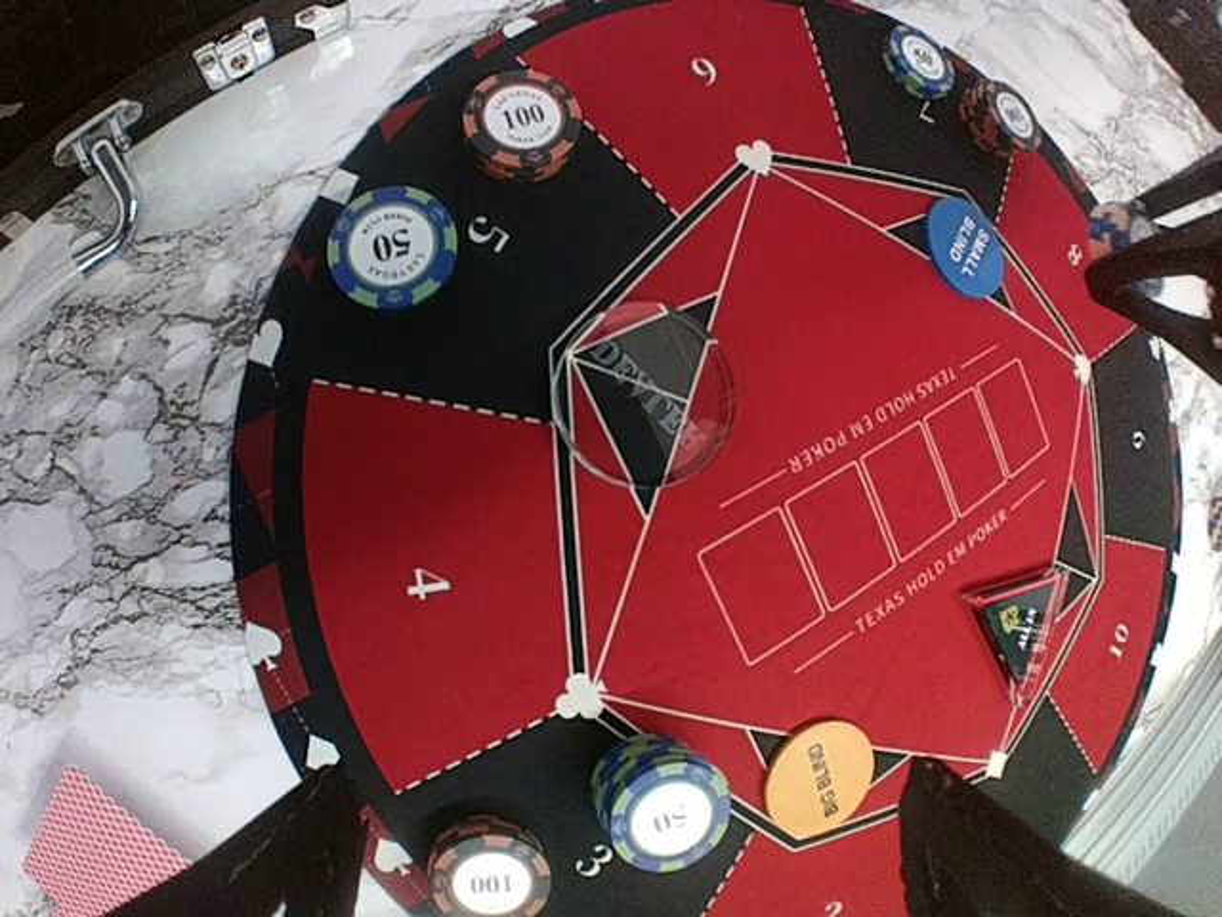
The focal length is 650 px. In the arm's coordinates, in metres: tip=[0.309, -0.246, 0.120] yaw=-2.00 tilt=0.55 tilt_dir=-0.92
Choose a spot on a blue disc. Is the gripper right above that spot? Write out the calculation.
Blue disc: at (965, 243)
Going straight down, the gripper lands at: (535, 655)
Error right in the image ≈ 0.190 m
Error up in the image ≈ 0.159 m
Image right, in the arm's axes = (cos(yaw), sin(yaw)) = (cos(-2.00), sin(-2.00)) = (-0.416, -0.909)
Image up, in the arm's axes = (-sin(yaw), cos(yaw)) = (0.909, -0.416)
Move = error right × image right + error up × image up = 0.190 × (-0.416, -0.909) + 0.159 × (0.909, -0.416) = (0.065, -0.239) m
New position = tip + move = (0.309, -0.246) + (0.065, -0.239) = (0.374, -0.485) m
Length of the move = √(0.065² + (-0.239)²) = 0.248 m
Lined up (within 0.02 m)? 0.248 ≥ 0.02, so no
